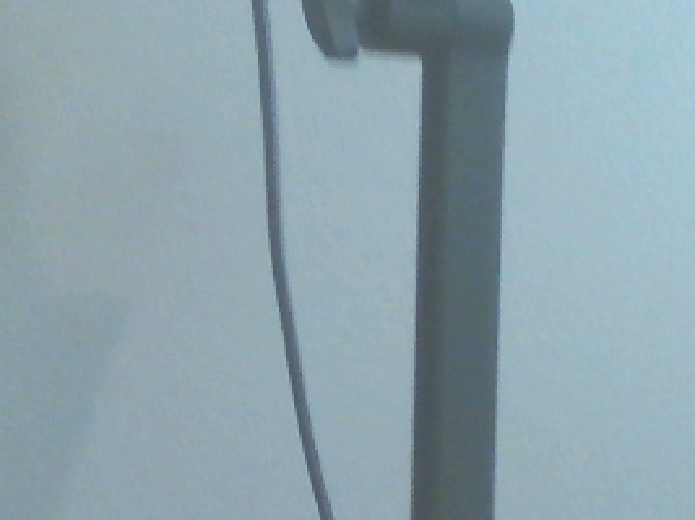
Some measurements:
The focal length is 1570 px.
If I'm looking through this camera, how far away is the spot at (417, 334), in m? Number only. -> 0.604
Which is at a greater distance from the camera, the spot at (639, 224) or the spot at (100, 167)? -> spot at (639, 224)
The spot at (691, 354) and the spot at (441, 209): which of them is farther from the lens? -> spot at (691, 354)
